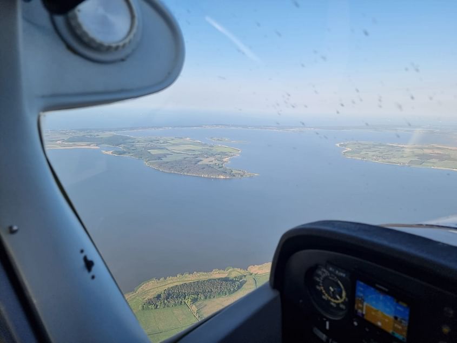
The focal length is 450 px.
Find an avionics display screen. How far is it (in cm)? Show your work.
Location: (382, 310)
Edges: (355, 289), (407, 330)
Size in the image = sqrt((407 - 355)^2 + (330 - 289)^2) = 66 px
Physical size: about 8.6 cm
Distance = focal length * physical size / size in the image = 450 * 8.6 / 66 = 58.6 cm
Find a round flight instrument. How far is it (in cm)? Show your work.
Location: (329, 292)
Edges: (318, 265), (340, 318)
Size in the image = sqrt((340 - 318)^2 + (318 - 265)^2) = 57 px
Physical size: about 8.2 cm
Distance = focal length * physical size / size in the image = 450 * 8.2 / 57 = 64.7 cm
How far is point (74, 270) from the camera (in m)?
0.559
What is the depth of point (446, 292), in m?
0.510
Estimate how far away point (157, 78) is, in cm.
59.6
